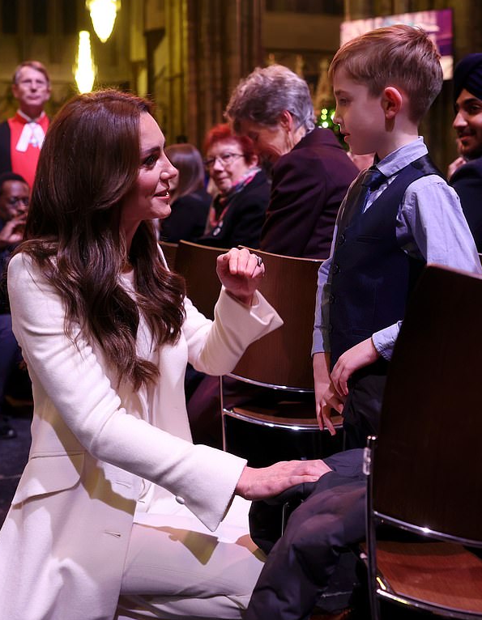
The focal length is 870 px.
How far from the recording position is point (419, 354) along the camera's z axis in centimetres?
144

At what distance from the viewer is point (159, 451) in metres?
1.84

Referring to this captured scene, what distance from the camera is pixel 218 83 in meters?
14.7

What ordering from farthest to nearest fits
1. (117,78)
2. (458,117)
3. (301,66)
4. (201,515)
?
(117,78)
(301,66)
(458,117)
(201,515)

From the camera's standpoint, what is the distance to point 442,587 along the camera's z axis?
162 centimetres

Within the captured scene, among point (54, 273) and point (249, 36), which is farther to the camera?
point (249, 36)

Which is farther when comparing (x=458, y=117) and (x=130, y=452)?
(x=458, y=117)

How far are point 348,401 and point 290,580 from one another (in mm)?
640

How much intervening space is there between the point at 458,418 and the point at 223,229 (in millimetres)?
3048

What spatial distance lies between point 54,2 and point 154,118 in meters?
24.4

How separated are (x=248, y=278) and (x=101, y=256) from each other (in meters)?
0.38

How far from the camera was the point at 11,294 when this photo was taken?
1.94 m

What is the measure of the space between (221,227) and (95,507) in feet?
8.69

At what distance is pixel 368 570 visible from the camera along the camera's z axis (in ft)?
5.08

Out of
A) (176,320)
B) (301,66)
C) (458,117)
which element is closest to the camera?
(176,320)

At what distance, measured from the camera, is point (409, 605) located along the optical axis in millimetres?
1550

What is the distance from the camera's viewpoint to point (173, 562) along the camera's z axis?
1.99 meters

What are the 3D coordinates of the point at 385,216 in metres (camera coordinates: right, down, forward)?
(0.35, -0.22, 2.09)

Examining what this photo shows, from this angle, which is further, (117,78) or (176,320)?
(117,78)

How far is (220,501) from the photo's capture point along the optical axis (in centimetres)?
181

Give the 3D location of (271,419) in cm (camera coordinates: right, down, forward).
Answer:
(10, 37, 296)

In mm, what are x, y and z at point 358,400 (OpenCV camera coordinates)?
(283, 218, 2103)

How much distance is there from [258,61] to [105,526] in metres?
13.4
